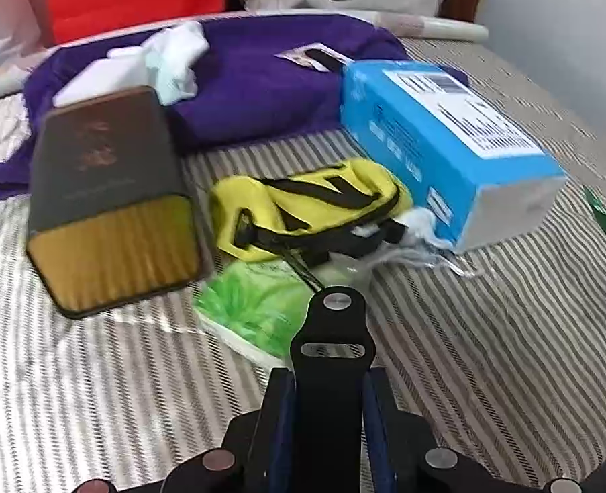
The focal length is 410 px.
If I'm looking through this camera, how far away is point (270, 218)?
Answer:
about 18 cm
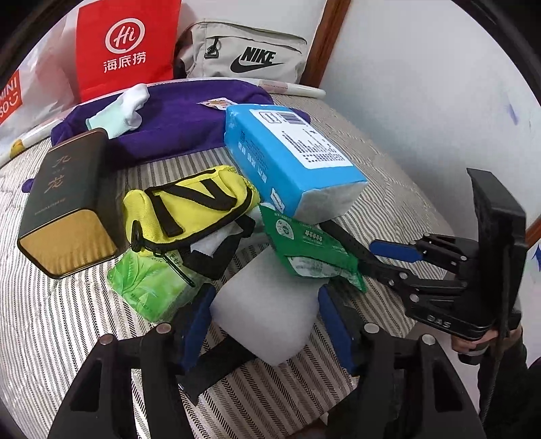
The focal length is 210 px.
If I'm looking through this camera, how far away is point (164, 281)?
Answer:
about 11 cm
